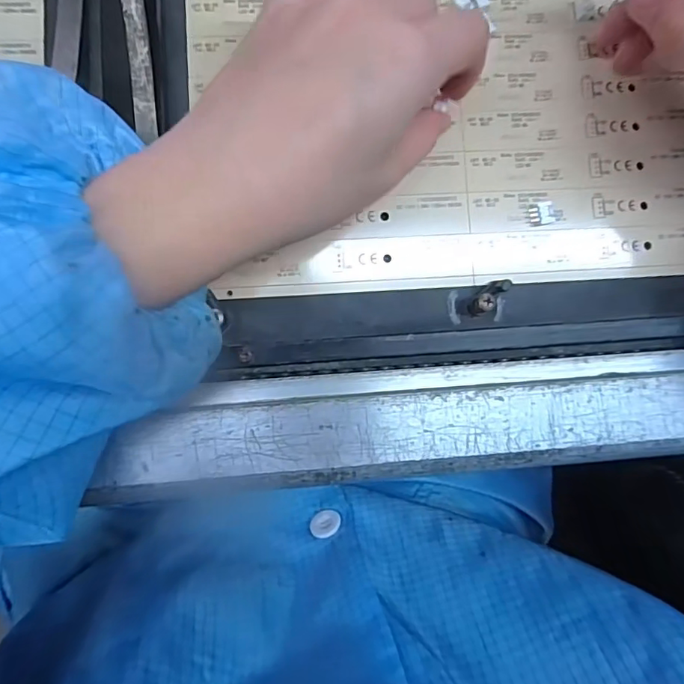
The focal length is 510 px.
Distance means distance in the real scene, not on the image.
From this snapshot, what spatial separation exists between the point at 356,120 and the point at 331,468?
0.146 metres

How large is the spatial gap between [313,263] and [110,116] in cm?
10.4

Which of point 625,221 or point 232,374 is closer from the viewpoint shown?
point 232,374

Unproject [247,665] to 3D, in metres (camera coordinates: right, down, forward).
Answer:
(-0.047, 0.154, 0.266)

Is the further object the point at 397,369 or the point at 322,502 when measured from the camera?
the point at 322,502

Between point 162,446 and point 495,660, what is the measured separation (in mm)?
188

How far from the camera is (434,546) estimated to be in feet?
1.050

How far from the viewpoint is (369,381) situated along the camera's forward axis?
0.235 m

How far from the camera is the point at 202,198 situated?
15.0 centimetres

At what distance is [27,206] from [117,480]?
0.422 ft

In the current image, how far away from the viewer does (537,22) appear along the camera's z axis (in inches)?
9.57

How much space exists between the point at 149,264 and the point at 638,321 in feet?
0.729

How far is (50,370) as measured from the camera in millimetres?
132

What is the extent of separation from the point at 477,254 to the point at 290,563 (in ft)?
0.705

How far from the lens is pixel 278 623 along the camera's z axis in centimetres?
28.9

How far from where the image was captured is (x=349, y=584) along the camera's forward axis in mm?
296

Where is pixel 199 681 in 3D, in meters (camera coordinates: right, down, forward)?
(-0.065, 0.150, 0.247)

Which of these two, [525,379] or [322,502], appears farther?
[322,502]

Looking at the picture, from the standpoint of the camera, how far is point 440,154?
0.241 metres

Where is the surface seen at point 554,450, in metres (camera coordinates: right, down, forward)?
(0.096, 0.047, 0.243)

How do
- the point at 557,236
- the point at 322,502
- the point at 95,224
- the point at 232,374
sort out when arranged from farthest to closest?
the point at 322,502
the point at 557,236
the point at 232,374
the point at 95,224

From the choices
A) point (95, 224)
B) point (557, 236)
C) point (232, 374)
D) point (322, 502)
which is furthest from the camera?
point (322, 502)

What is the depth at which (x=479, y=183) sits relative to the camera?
9.60 inches
